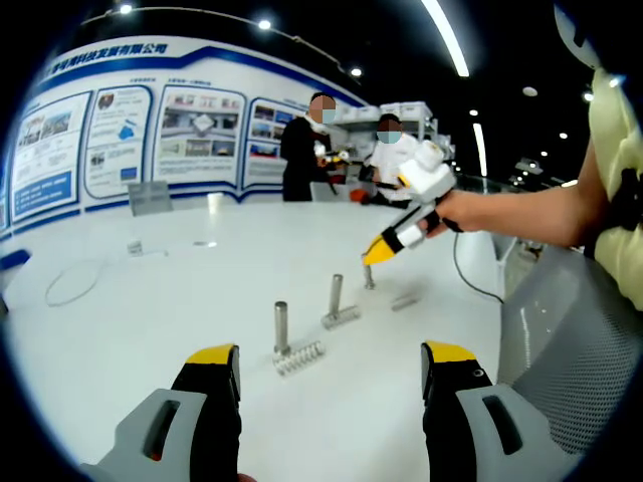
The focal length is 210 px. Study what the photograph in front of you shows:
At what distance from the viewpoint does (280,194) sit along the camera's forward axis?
262.8 centimetres

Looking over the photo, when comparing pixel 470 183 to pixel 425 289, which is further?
pixel 470 183

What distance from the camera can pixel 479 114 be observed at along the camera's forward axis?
2738mm

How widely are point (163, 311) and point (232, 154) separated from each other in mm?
2217

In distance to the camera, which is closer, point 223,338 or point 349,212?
point 223,338

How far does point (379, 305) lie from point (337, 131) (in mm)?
3095

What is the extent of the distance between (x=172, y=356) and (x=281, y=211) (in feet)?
2.848

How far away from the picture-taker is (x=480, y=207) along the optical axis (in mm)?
238

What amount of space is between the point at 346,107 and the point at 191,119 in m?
2.246

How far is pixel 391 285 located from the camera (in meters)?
0.358

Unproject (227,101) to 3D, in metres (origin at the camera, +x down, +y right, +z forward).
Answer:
(-1.513, -1.029, 1.679)

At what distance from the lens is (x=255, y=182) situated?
231.0 cm

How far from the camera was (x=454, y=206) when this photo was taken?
0.253 metres

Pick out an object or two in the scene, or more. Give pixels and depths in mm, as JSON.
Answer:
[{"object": "pins", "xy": [281, 327], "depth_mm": 180}]

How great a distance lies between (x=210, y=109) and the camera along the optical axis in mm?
1590

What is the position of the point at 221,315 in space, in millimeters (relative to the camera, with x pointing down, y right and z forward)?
(86, -129, 231)

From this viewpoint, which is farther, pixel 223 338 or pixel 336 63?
pixel 336 63

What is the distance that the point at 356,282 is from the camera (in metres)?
0.360
